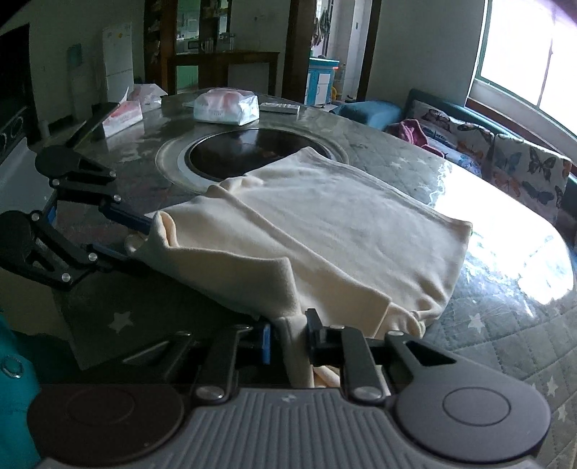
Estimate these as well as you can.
the spot at pixel column 293, row 26 camera depth: 179.5cm
the round table @ column 505, row 361 observed depth: 17.2cm
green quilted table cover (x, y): not in view
dark round hotplate pixel: column 231, row 152
cream garment visible: yes
camera range to the tissue box @ column 123, row 114: 46.6cm
measured depth of the spot at pixel column 452, row 115: 139.9cm
